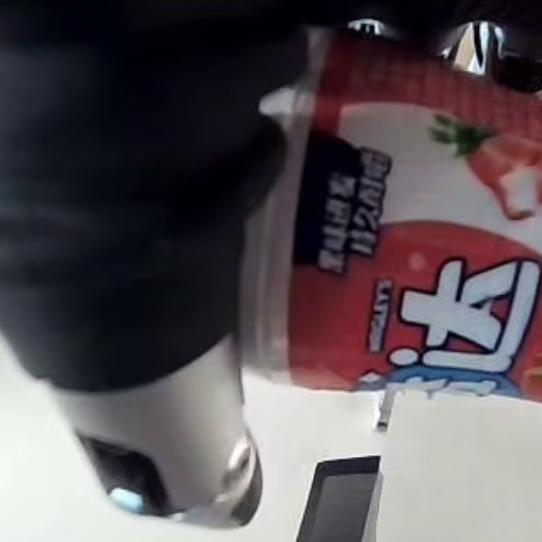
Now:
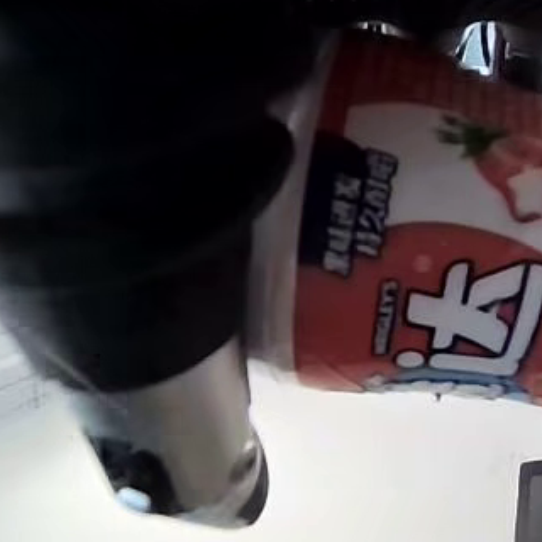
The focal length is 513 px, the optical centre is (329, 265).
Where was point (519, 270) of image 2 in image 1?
moved
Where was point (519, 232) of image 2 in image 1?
moved
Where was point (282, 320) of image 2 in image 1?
moved
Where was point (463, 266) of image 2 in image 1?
moved
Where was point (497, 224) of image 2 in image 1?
moved
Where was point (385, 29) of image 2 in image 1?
moved
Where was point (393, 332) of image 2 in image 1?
moved
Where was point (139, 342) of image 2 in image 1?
on the gripper
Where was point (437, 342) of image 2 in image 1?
moved
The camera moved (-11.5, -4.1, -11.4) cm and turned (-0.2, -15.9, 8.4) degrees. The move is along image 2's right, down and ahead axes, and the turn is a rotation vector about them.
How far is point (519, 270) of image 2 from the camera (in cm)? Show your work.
Same point in image 1: it moved, so can't triangulate
Estimated depth ≈ 7.8 cm
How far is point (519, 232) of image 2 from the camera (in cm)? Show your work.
Same point in image 1: it moved, so can't triangulate
Estimated depth ≈ 7.7 cm
